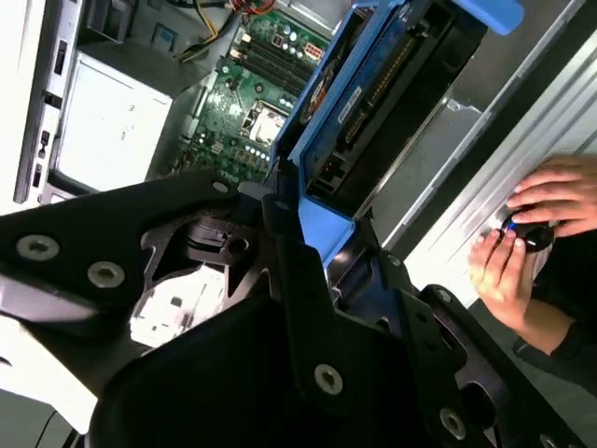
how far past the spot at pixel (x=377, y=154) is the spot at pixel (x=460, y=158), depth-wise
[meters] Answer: 0.182 meters.
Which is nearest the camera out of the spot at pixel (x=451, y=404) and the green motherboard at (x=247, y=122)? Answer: The spot at pixel (x=451, y=404).
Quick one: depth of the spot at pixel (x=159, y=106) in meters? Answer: 0.309 meters.
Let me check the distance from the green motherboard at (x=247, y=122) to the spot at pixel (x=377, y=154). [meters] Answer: 0.345 meters.
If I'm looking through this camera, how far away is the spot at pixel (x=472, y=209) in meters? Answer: 0.531 meters.
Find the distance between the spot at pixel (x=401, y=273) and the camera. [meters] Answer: 0.120 meters.
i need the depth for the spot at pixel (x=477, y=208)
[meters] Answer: 0.530 meters.
